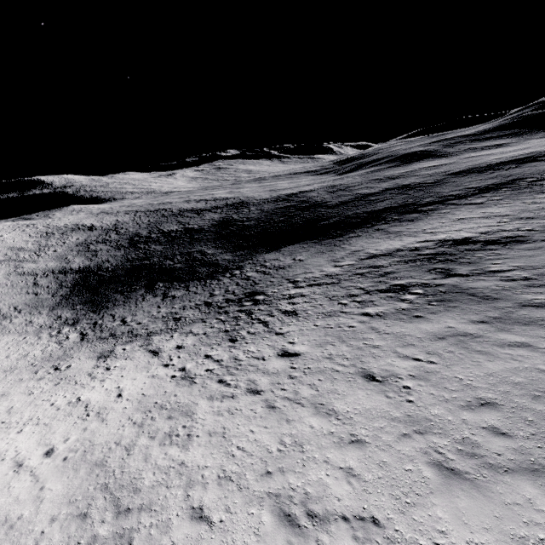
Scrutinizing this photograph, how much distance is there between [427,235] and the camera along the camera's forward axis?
90.9 feet

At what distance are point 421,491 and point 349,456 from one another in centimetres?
190

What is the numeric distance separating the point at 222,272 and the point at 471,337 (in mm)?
33015

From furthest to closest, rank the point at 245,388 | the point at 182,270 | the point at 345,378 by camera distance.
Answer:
the point at 182,270, the point at 245,388, the point at 345,378

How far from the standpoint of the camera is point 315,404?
10273mm

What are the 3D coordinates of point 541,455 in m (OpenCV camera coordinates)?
(6.44, 4.38, 6.54)

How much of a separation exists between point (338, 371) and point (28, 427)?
52.7ft

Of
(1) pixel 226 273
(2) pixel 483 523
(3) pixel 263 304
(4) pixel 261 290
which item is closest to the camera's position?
(2) pixel 483 523

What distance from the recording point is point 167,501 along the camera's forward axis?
25.4 ft

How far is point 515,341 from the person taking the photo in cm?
1064

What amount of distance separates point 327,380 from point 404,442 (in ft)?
13.3

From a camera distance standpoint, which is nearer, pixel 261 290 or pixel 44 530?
pixel 44 530

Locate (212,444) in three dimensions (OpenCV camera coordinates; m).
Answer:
(-2.11, 6.07, 9.59)

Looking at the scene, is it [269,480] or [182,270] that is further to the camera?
[182,270]

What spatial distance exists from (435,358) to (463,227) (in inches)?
833

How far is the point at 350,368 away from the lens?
11898mm

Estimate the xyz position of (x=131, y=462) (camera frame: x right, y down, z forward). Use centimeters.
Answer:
(-499, 674, 965)

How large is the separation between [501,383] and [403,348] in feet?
12.1

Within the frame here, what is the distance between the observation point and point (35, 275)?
51062 mm

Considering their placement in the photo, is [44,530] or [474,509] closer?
[474,509]

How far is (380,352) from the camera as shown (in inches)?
489

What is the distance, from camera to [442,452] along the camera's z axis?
7203 millimetres

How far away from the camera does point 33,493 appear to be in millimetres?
9180
